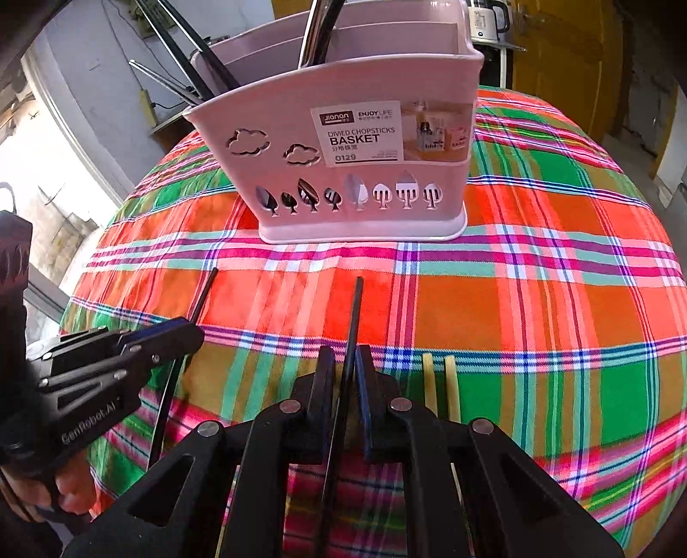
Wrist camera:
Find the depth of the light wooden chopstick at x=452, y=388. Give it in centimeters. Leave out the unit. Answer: 10.6
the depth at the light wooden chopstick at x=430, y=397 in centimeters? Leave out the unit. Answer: 10.7
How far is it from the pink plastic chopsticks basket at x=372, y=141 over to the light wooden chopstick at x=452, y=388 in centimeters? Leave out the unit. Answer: 11.8
